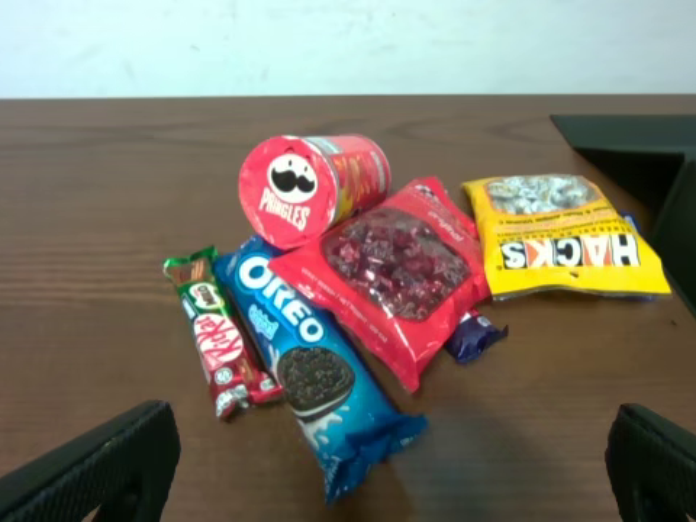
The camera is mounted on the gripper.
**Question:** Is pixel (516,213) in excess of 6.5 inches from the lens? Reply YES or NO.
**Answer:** YES

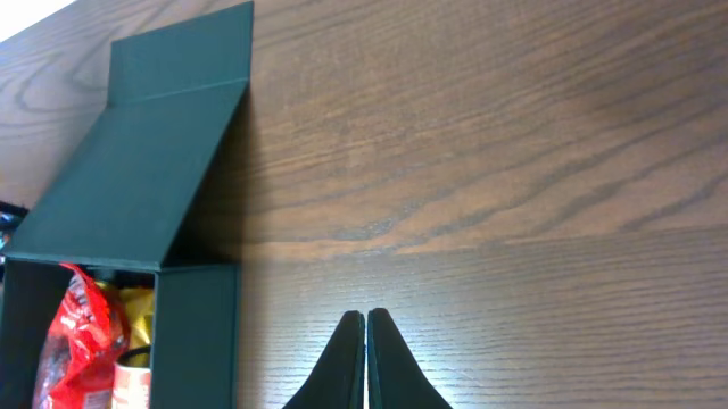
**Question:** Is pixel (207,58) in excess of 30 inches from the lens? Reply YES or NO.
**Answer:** NO

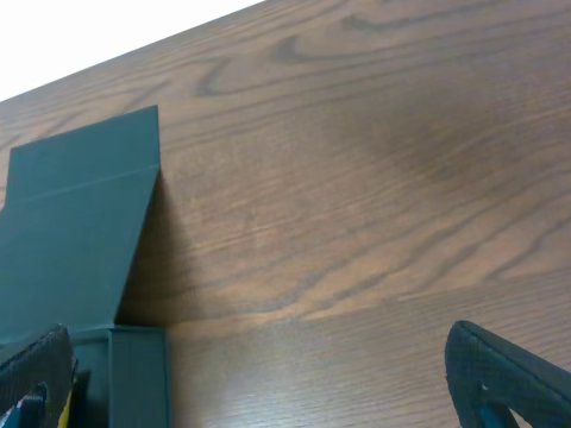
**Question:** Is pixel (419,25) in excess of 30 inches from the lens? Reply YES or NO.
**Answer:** NO

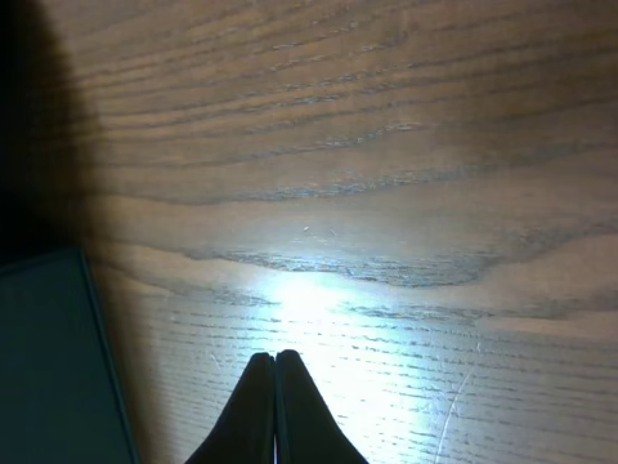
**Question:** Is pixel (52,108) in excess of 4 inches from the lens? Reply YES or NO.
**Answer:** YES

